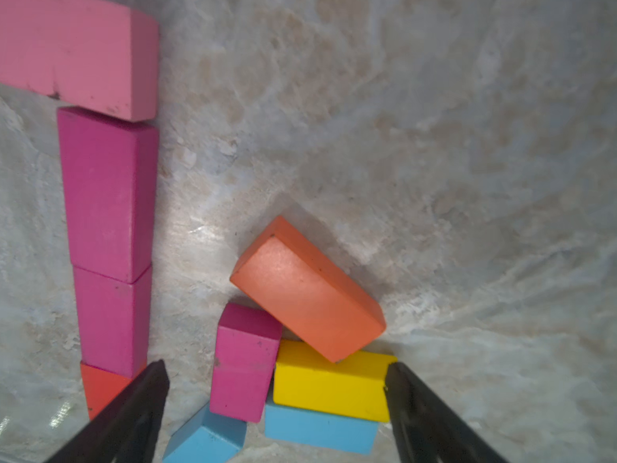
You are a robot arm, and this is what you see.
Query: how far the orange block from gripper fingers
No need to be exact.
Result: 3 cm
